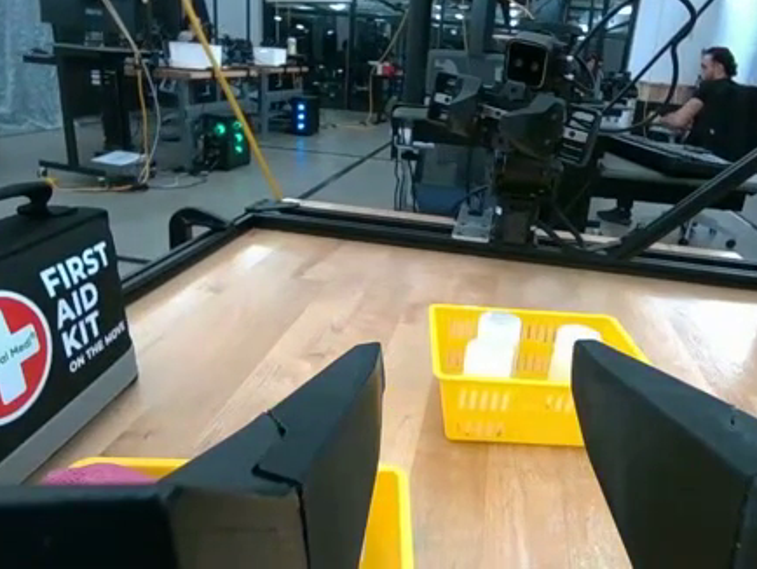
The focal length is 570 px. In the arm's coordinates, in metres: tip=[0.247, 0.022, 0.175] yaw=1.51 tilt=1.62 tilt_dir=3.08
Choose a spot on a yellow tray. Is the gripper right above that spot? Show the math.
Yellow tray: pixel (497, 411)
Where the gripper would land: below the image
Gap right in the image ≈ 0.050 m
Gap up in the image ≈ 0.226 m
Image right, in the arm's axes = (cos(yaw), sin(yaw)) = (cos(1.51), sin(1.51)) = (0.061, 0.998)
Image up, in the arm's axes = (-sin(yaw), cos(yaw)) = (-0.998, 0.061)
Move = gap right × image right + gap up × image up = 0.050 × (0.061, 0.998) + 0.226 × (-0.998, 0.061) = (-0.222, 0.064) m
Goal = tip + move = (0.247, 0.022) + (-0.222, 0.064) = (0.025, 0.086) m
Distance to move = √((-0.222)² + 0.064²) = 0.231 m
Lined up (within 0.02 m)? 0.231 ≥ 0.02, so no
